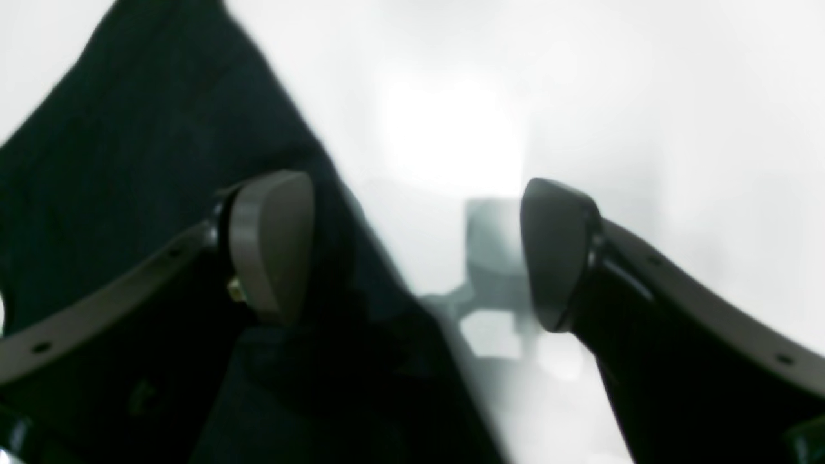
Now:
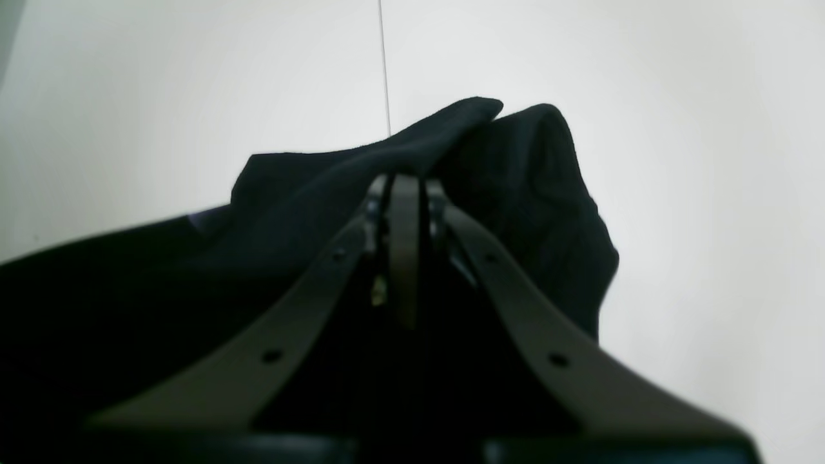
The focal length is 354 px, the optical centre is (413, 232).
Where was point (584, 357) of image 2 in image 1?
on the gripper
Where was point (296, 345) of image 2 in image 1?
on the gripper
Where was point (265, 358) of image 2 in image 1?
on the gripper
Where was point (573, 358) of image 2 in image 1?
on the gripper
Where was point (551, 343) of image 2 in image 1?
on the gripper
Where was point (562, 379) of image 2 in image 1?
on the gripper
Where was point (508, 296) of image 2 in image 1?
on the gripper
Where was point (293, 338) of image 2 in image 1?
on the gripper
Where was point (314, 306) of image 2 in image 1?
on the gripper
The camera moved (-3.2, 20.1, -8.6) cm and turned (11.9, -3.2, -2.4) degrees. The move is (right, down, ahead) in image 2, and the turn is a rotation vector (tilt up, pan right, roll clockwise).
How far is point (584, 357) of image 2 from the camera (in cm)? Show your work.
Same point in image 1: it moves with the camera, so can't triangulate
Depth ~ 5.7 cm
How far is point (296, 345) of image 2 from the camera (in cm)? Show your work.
Same point in image 1: it moves with the camera, so can't triangulate
Depth ~ 6.0 cm
